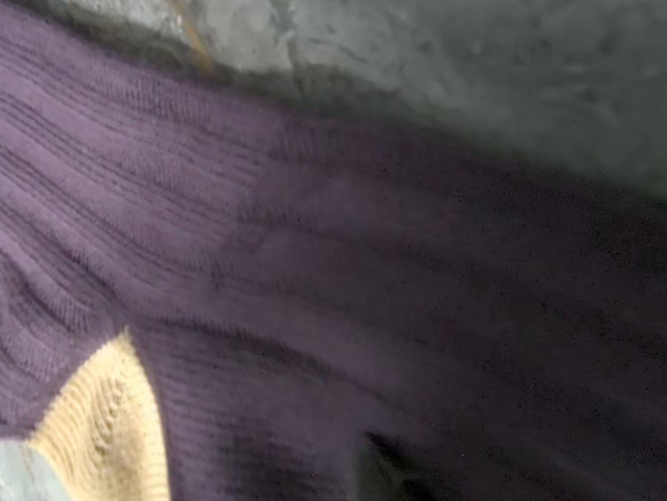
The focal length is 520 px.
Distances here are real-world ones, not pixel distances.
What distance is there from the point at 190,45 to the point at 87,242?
0.049 m

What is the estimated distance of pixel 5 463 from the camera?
0.502 feet

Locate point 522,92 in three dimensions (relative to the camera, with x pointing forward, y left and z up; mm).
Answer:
(87, -27, 23)

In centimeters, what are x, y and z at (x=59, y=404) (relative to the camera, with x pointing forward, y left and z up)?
(12.3, 6.9, -3.8)

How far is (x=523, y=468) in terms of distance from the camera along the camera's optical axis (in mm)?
91

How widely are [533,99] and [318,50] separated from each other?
34 millimetres

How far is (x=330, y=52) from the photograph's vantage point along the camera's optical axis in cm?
9.3

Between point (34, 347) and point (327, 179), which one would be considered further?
point (34, 347)

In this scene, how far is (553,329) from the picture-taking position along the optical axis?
0.088m

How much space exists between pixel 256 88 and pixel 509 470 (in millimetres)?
71

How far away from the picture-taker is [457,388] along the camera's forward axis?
3.61 inches

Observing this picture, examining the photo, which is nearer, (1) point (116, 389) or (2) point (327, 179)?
(2) point (327, 179)

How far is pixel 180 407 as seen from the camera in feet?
0.343

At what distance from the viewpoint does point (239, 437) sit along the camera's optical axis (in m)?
0.104

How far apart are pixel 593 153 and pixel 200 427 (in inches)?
3.11

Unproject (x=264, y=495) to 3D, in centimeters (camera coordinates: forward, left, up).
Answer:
(10.5, 1.4, -4.3)

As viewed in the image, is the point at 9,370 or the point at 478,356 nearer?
the point at 478,356

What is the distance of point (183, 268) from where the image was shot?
10.6 cm

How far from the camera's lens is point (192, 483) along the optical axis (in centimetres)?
10.5
